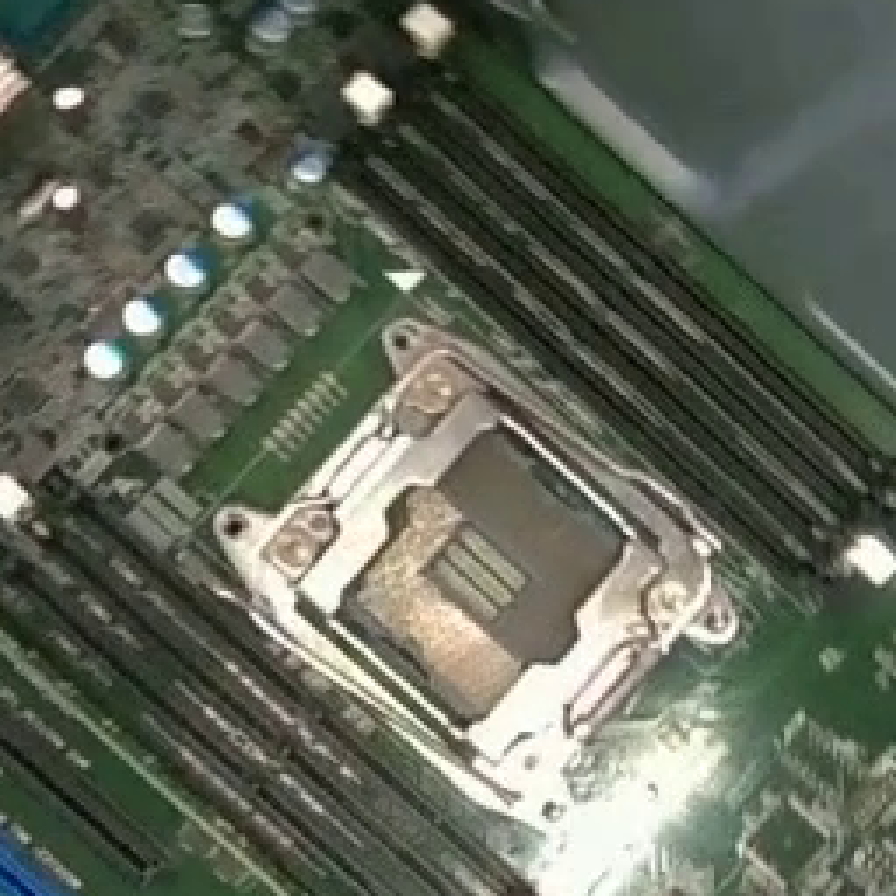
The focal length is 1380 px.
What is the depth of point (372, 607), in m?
0.31
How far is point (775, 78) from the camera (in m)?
0.25
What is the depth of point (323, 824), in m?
0.31
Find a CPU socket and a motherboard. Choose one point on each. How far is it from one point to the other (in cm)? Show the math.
CPU socket: pixel (470, 568), depth ≈ 30.8 cm
Motherboard: pixel (274, 561), depth ≈ 30.4 cm
Difference in the image plane ≈ 4.4 cm
Depth difference = 30.8 - 30.4 = 0.4 cm
Straight-line distance = √(difference in the image plane² + depth difference²) = √(4.4² + 0.4²) = 4.4 cm
